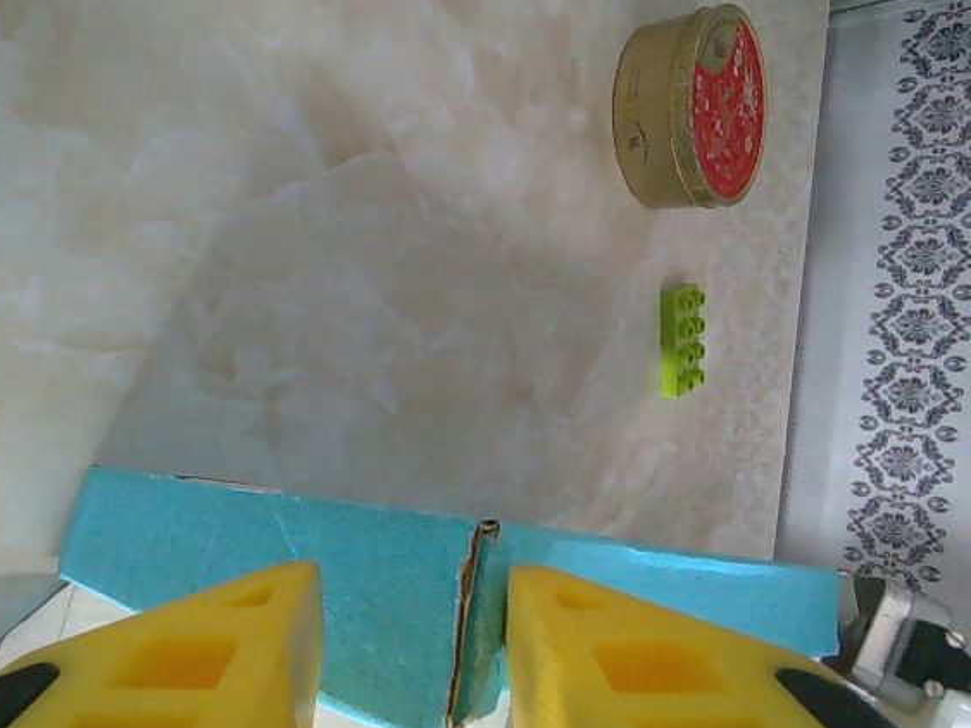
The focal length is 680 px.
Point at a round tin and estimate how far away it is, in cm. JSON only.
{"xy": [689, 78], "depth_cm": 30.9}
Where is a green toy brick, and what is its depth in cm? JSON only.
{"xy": [682, 302], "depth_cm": 38.7}
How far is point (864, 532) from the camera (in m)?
0.60
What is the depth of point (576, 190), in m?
0.32
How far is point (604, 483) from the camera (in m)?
0.37
